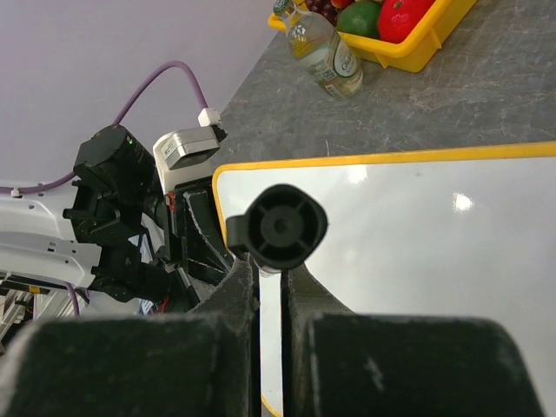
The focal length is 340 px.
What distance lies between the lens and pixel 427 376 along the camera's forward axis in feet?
0.103

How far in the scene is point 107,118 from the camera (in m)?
0.736

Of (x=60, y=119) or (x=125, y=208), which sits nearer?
(x=125, y=208)

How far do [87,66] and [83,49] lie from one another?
32mm

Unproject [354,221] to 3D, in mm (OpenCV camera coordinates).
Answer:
(54, 9, 235)

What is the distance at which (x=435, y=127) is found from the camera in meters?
0.404

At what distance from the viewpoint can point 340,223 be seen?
0.246 m

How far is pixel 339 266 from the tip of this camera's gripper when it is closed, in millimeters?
120

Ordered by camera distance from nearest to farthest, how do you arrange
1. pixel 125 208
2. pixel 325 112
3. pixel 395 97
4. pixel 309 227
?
1. pixel 309 227
2. pixel 125 208
3. pixel 395 97
4. pixel 325 112

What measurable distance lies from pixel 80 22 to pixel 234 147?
0.372 metres

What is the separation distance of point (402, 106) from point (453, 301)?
322 millimetres

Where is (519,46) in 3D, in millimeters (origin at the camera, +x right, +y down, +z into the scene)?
(270, -181, 374)

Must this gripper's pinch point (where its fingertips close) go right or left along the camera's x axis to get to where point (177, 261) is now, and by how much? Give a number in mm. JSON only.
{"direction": "left", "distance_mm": 103}

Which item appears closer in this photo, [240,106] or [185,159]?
[185,159]

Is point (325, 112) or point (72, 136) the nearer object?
point (325, 112)

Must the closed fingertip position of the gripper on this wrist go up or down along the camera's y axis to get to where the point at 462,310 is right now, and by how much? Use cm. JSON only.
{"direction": "down", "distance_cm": 4.0}

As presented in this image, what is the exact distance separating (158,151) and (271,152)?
0.295 meters

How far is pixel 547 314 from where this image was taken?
164 mm

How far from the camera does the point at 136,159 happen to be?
1.179 feet

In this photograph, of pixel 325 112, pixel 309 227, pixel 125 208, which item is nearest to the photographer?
pixel 309 227

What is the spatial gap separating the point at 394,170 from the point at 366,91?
0.338 m

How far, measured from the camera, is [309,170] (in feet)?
0.835

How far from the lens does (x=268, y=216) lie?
0.076m

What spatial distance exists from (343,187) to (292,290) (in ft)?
0.499

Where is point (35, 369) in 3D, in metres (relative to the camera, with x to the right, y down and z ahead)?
(-0.023, 0.015, 0.032)

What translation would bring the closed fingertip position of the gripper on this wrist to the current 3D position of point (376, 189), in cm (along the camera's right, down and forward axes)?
(6.6, -3.0, 6.7)

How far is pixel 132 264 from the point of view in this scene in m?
0.548
